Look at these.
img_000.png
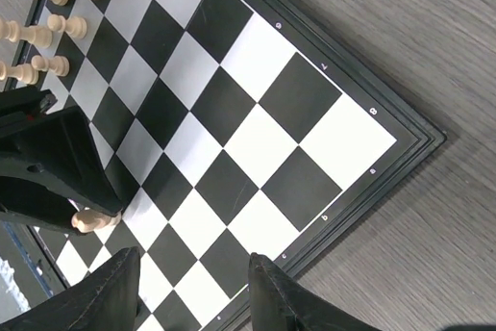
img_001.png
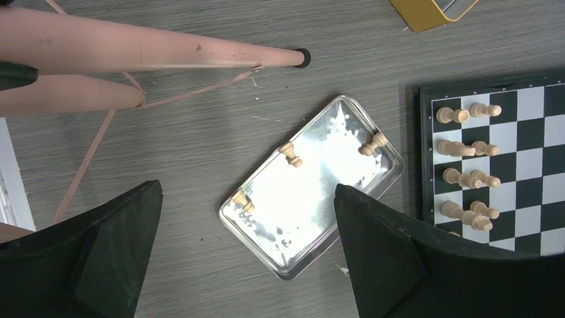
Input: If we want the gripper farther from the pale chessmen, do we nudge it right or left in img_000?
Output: Right
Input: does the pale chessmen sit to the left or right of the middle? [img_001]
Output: Right
